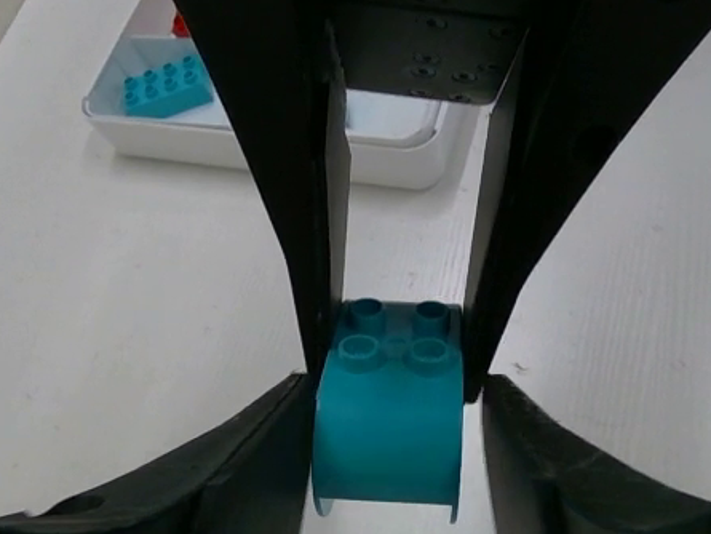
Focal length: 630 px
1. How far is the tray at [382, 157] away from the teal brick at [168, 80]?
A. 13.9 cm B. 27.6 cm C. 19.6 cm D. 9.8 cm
C
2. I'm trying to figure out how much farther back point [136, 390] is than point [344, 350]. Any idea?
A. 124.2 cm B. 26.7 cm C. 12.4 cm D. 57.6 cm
B
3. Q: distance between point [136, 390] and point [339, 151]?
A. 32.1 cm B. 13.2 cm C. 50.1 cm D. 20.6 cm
A
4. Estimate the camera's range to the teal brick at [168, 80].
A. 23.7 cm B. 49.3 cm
B
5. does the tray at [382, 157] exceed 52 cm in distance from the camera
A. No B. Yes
A
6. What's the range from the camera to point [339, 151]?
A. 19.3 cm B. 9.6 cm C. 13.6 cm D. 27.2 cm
C
